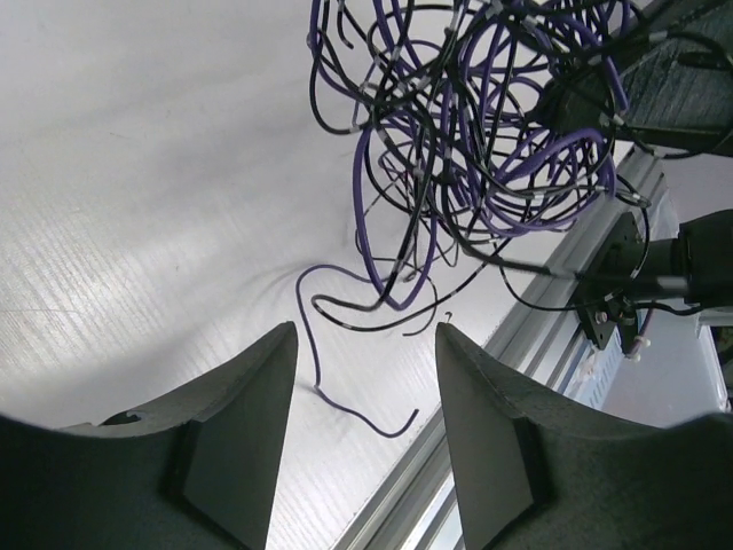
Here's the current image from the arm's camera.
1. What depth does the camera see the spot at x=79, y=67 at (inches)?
Around 6.6in
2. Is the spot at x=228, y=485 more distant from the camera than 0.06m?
Yes
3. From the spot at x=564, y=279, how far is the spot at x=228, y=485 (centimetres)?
Around 40.0cm
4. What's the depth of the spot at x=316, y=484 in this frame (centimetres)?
Around 21.9cm
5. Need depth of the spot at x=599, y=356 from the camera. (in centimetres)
Around 43.7cm
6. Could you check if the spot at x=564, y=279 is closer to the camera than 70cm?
Yes
